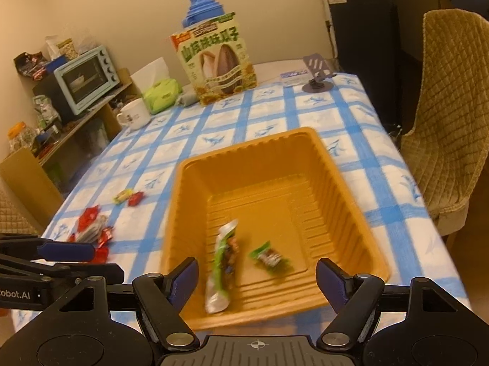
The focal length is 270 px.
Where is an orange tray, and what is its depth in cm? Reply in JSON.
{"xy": [282, 186], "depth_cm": 40.3}
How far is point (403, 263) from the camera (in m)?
0.257
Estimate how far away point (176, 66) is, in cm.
138.0
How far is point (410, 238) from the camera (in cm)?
27.7
